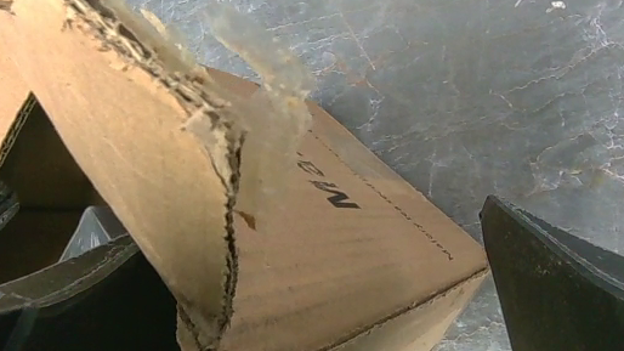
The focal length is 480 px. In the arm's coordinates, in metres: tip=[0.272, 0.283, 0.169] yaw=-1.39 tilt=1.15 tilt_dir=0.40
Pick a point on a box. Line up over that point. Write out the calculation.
Box: at (154, 154)
Going straight down, the gripper lands at: (347, 207)
Offset right in the image ≈ 0.008 m, ignoring height (the point only appears left of the landing spot because of the viewpoint)
Offset up in the image ≈ 0.000 m
Image right, in the arm's axes = (cos(yaw), sin(yaw)) = (cos(-1.39), sin(-1.39)) = (0.180, -0.984)
Image up, in the arm's axes = (-sin(yaw), cos(yaw)) = (0.984, 0.180)
Move = offset right × image right + offset up × image up = 0.008 × (0.180, -0.984) + 0.000 × (0.984, 0.180) = (0.001, -0.008) m
Target = tip + move = (0.272, 0.283) + (0.001, -0.008) = (0.273, 0.275) m
Distance to move = √(0.001² + (-0.008)²) = 0.008 m
Already lined up (within 0.02 m)? 0.008 < 0.02, so yes
